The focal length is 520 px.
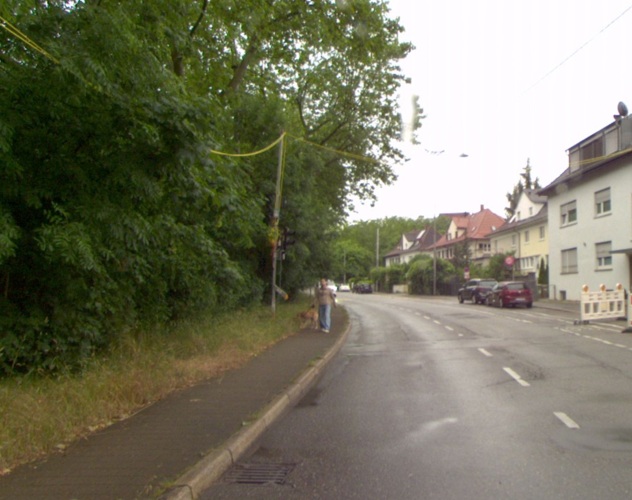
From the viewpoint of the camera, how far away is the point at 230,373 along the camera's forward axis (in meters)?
9.24

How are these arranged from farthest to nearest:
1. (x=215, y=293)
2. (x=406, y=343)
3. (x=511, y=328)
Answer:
(x=511, y=328) → (x=406, y=343) → (x=215, y=293)

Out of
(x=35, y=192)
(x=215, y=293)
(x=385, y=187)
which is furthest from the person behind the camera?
(x=385, y=187)

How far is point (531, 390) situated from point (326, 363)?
4.23 m

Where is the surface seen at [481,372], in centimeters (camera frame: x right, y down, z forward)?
(301, 220, 888)

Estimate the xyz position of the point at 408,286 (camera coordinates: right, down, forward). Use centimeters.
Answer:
(1332, 501, 7122)

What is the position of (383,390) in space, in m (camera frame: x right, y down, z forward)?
(1.09, 2.17, 7.92)

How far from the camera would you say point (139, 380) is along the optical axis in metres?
7.04

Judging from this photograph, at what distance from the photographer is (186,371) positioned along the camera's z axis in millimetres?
8727

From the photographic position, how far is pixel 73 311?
7.45 metres

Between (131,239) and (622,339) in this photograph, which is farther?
(622,339)

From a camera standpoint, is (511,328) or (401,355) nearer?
(401,355)

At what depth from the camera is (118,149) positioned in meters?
7.04

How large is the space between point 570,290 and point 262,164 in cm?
2192

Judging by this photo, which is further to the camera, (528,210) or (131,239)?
(528,210)

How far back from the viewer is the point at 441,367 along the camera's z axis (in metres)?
9.64

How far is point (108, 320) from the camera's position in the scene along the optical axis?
812 cm

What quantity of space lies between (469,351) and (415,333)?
4.47 metres

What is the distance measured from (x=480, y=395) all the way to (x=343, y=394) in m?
2.04

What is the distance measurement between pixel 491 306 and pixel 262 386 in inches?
904

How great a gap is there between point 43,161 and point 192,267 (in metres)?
5.58

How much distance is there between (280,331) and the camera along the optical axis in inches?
557

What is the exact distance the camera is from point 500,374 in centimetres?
851
